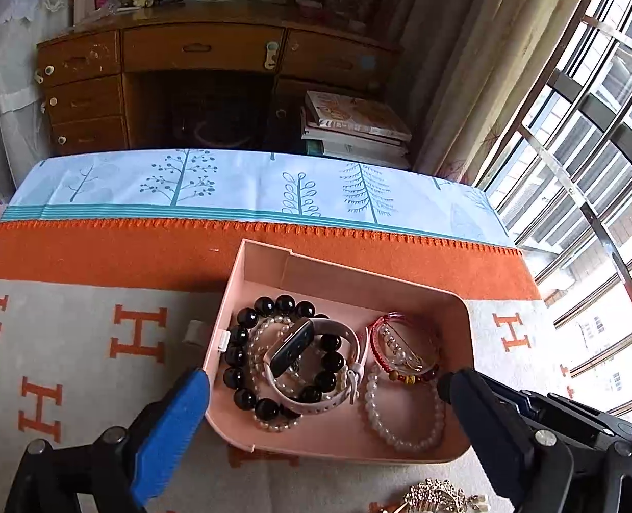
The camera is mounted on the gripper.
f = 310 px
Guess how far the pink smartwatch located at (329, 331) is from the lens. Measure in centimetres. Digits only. 21.0
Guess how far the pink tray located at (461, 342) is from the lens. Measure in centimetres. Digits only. 21.0
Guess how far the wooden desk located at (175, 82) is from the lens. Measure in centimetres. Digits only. 97.4
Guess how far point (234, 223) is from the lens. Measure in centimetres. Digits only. 27.8
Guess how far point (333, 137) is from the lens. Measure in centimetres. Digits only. 69.6
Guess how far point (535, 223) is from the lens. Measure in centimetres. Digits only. 60.0
